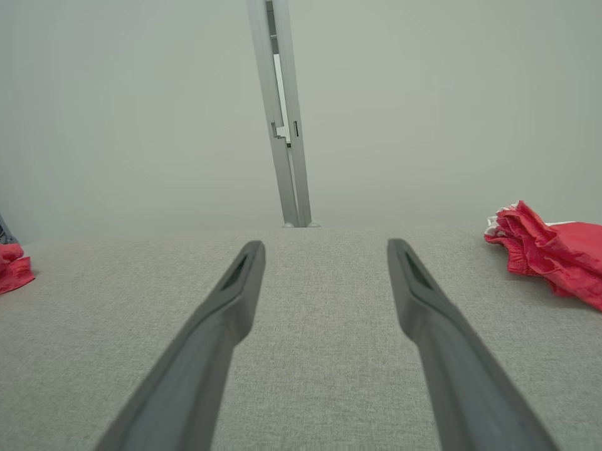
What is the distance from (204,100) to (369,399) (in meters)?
0.719

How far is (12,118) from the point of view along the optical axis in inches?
33.53

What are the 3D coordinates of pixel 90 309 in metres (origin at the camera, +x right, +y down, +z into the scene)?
(-0.242, 0.096, 0.360)

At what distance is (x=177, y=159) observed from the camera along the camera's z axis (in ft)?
2.678

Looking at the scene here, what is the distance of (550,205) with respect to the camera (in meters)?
0.693

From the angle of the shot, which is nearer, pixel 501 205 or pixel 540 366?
pixel 540 366

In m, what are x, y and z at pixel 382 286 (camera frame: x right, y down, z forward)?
(0.088, 0.066, 0.333)

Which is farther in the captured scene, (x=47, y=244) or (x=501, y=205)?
(x=501, y=205)

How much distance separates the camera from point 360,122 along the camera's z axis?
2.272ft

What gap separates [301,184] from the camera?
0.786 m

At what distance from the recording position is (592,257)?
0.879 ft

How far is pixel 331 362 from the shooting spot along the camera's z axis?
0.255m

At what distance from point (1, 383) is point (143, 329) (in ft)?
0.423

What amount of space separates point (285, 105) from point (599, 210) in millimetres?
774

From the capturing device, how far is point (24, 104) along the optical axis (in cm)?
82.8

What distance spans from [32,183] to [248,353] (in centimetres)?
103.9

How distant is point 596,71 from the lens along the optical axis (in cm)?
56.2

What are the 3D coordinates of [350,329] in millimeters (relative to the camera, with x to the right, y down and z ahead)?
(46, 95, 284)

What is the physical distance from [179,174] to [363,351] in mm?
727

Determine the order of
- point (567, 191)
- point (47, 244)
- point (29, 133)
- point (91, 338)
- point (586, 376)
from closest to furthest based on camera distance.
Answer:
point (586, 376)
point (91, 338)
point (47, 244)
point (567, 191)
point (29, 133)

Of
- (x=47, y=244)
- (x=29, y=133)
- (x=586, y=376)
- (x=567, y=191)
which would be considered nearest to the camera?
(x=586, y=376)

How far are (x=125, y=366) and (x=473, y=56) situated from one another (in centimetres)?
75.4

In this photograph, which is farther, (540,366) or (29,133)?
(29,133)
